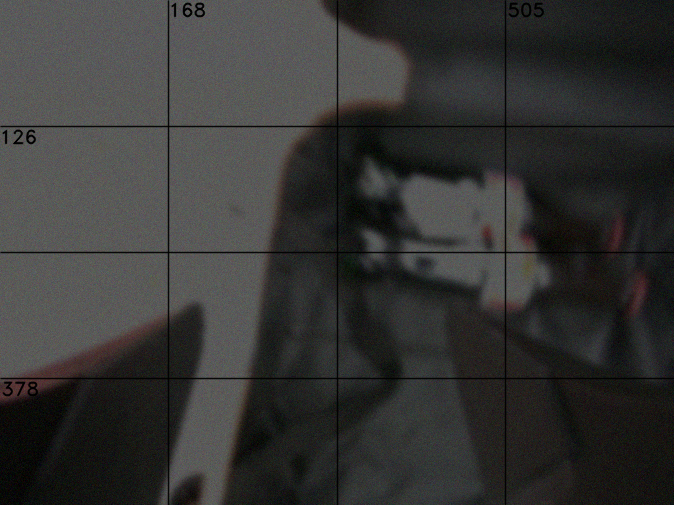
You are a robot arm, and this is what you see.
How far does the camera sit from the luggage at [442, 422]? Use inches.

Roughly 14 inches.

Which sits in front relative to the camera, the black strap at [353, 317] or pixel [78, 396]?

I'd say pixel [78, 396].

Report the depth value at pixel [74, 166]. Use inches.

Looks like 15 inches.

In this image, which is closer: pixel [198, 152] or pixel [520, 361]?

It's pixel [520, 361].

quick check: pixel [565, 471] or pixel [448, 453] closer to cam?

It's pixel [565, 471].

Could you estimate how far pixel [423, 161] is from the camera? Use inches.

Looks like 14 inches.

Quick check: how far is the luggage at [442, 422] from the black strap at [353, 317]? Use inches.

roughly 5 inches

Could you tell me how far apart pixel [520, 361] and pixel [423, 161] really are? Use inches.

Around 12 inches.

